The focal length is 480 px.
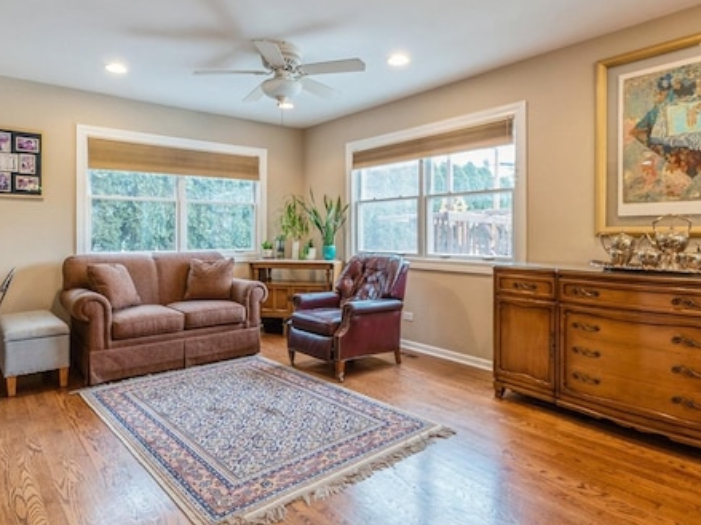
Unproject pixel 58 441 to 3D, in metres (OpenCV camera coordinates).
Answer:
(-1.69, 1.03, 2.68)

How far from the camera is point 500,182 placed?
4.26m

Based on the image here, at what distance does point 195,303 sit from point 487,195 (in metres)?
2.86

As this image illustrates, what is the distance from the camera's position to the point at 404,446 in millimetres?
2802

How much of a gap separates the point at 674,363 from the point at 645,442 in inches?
20.1

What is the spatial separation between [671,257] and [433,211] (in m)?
2.18

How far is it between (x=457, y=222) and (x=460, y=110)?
1.04 metres

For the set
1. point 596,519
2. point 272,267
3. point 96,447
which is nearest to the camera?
point 596,519

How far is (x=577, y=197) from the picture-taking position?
3721 mm

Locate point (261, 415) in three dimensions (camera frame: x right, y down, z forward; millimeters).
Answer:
(-586, 983, 3111)

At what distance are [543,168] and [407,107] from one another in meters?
1.62

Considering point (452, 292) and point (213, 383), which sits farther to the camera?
point (452, 292)

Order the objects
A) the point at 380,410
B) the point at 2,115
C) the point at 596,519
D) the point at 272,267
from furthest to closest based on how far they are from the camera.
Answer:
the point at 272,267 → the point at 2,115 → the point at 380,410 → the point at 596,519

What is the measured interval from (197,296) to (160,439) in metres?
2.09

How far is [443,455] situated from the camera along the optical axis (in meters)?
2.72

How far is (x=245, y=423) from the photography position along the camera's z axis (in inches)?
117

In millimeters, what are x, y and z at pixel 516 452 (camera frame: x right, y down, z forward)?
(901, 1039, 2794)

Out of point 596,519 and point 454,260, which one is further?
point 454,260

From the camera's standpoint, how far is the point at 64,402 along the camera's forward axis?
10.7 feet

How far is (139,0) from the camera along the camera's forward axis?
276 centimetres

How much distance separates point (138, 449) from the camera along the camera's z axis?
2633 millimetres

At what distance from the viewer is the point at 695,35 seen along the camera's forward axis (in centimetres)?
310
